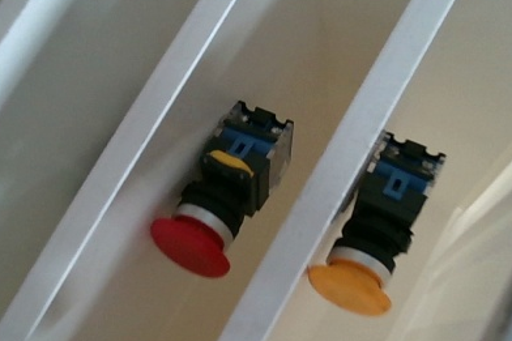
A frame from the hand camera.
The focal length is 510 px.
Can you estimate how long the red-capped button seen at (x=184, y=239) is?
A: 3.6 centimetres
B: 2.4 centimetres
A: 3.6 centimetres
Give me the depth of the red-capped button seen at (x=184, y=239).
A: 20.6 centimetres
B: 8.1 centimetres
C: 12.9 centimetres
A: 20.6 centimetres
